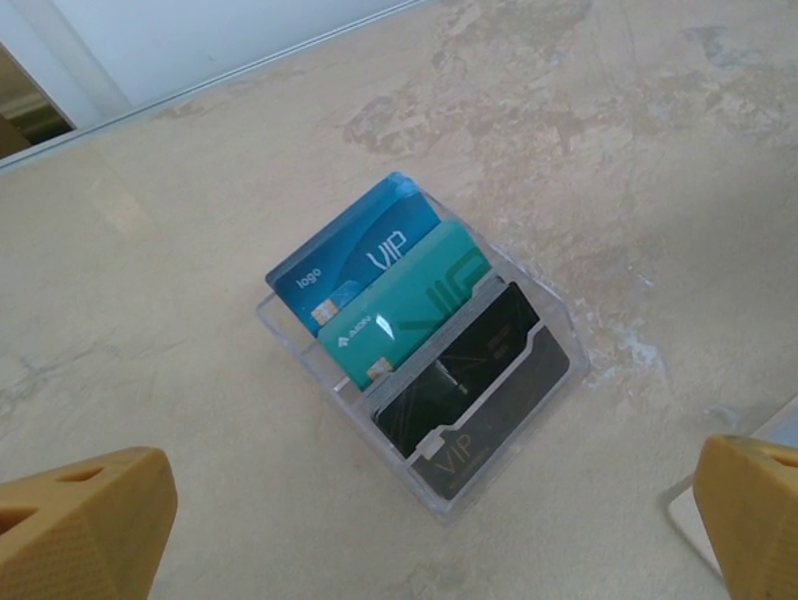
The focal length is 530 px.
What distance along the pointing axis separates the jaws from the card holder at pixel (452, 450)?
~0.100 meters
Looking at the image, is the card holder at pixel (452, 450) situated on the gripper's left or right?
right
